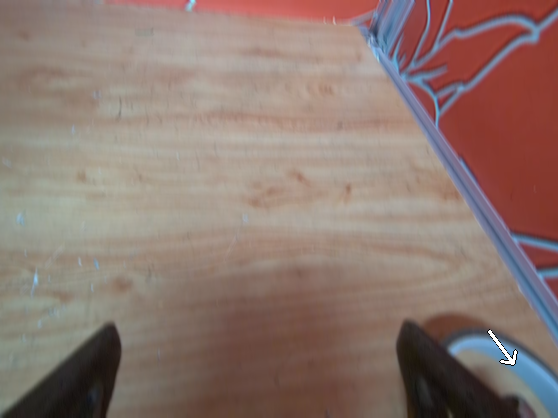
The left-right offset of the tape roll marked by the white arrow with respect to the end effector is 139 millimetres to the right.
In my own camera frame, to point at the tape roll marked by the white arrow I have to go down.
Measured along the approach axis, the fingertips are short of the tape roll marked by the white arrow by 36 millimetres.
